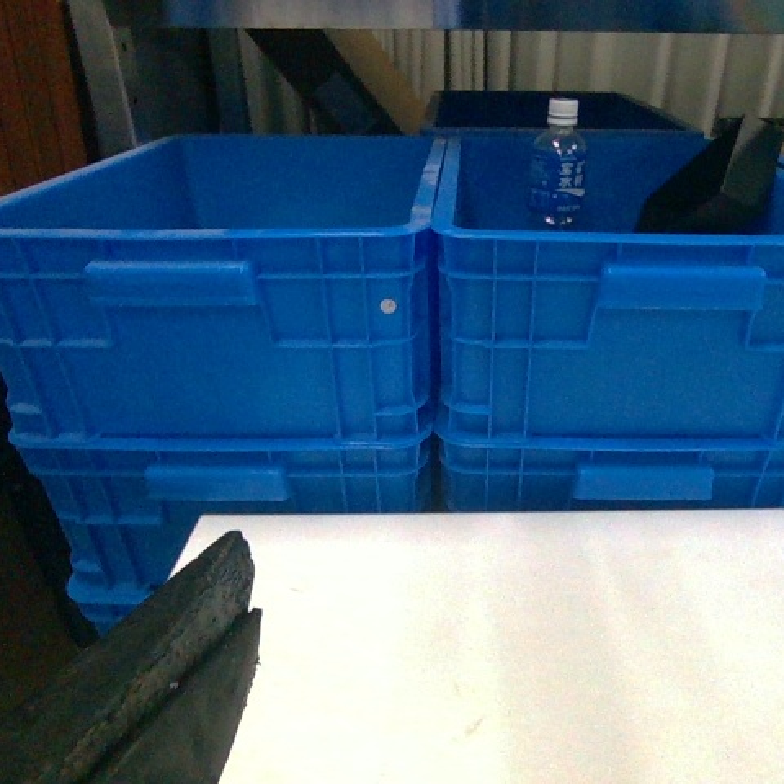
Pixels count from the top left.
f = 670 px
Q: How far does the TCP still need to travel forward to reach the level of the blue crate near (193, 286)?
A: 30.9 cm
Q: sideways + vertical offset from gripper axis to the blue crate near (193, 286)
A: left 17.5 cm; down 7.2 cm
